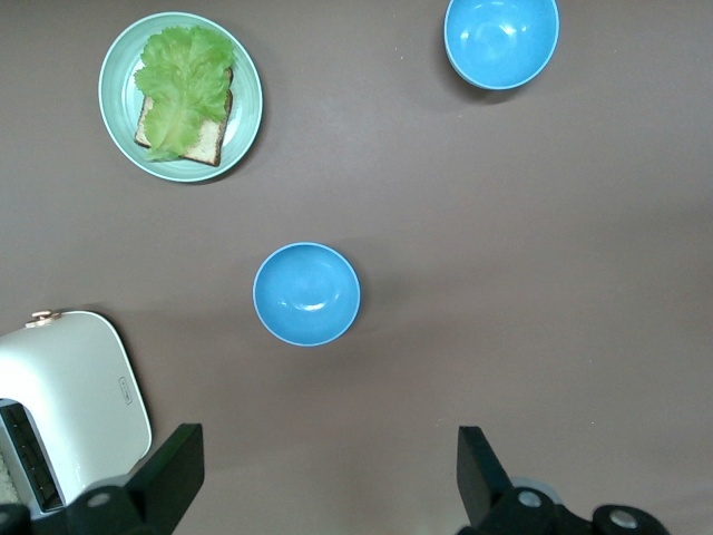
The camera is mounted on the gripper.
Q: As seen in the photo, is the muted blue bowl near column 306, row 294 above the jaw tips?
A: yes
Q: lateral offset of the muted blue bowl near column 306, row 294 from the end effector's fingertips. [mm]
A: left: 63mm
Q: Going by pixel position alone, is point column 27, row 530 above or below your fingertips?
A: below
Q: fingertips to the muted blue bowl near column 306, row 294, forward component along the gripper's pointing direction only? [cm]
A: roughly 42.9cm
